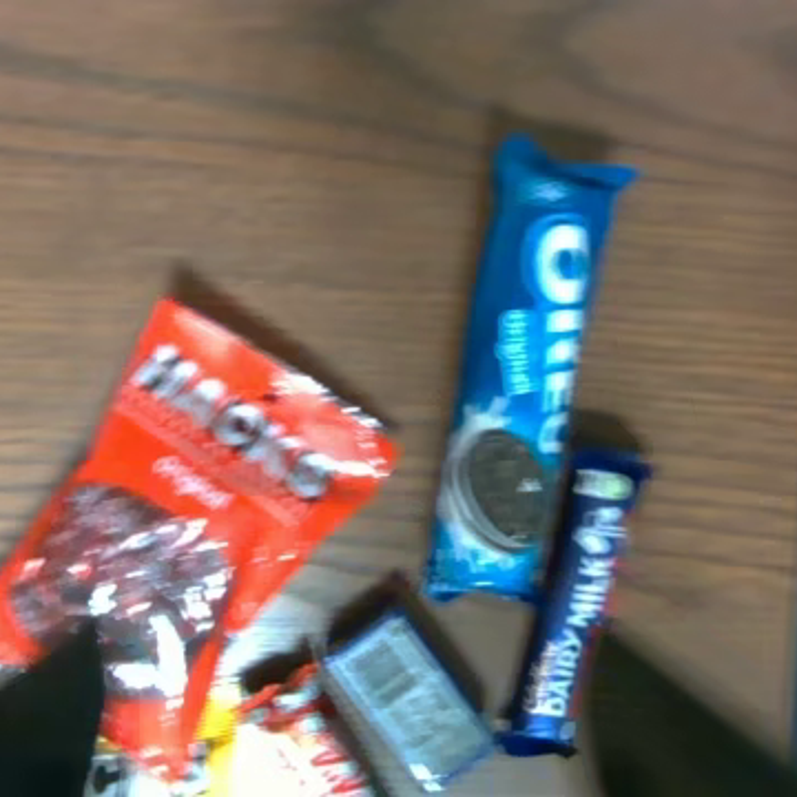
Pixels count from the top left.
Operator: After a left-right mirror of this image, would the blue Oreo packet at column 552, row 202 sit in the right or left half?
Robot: Left.
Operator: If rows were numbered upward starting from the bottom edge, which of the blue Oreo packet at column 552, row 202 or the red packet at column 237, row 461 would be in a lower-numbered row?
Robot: The red packet.
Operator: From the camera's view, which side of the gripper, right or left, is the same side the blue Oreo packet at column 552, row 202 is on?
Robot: Right.
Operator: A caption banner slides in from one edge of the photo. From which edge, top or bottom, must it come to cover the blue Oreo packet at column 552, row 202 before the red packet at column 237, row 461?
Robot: Top.
